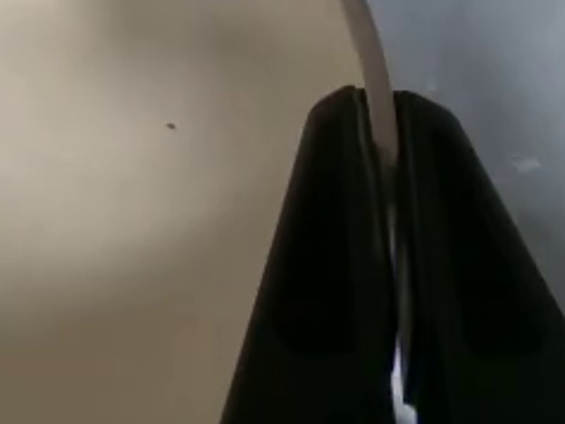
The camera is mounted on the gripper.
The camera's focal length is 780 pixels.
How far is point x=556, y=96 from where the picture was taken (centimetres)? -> 60.5 cm
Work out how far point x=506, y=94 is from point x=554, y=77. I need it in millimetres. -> 39 mm
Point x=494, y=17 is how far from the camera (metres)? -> 0.603 m
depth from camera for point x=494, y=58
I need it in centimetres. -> 61.0 cm
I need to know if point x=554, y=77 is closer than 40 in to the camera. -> Yes
